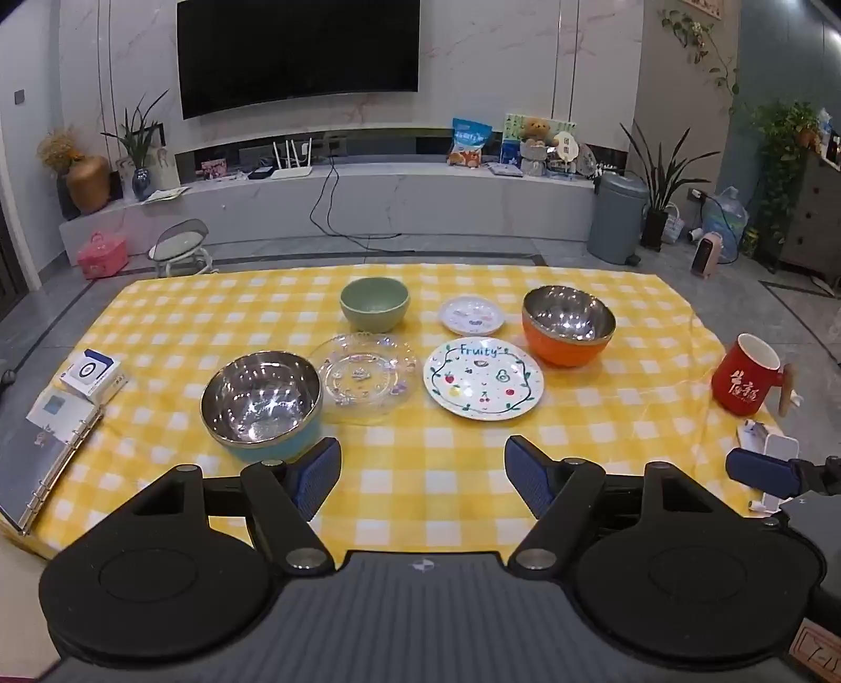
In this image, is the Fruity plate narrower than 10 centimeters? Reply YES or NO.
NO
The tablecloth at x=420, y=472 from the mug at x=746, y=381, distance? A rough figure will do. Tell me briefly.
Looks like 44 centimeters.
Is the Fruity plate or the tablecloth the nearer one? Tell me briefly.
Closer: the tablecloth
